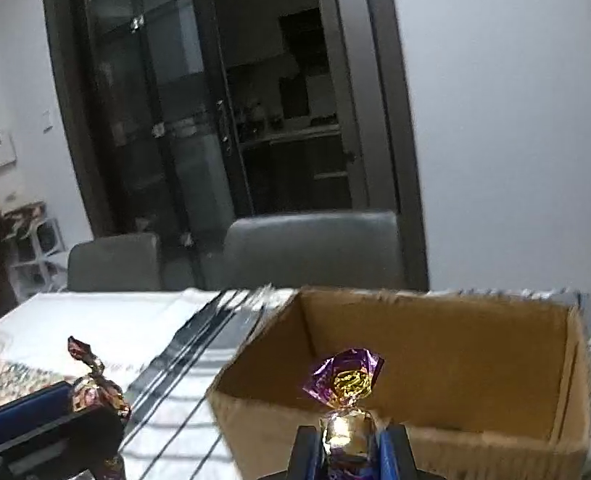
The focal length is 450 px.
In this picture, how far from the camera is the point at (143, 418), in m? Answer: About 0.503 metres
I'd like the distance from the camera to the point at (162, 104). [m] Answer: About 1.784 metres
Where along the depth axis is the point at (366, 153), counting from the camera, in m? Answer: About 1.613 metres
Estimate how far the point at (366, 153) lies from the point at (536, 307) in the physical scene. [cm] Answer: About 138.0 centimetres
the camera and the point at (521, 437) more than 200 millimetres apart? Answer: Yep
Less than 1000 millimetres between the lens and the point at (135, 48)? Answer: Nope
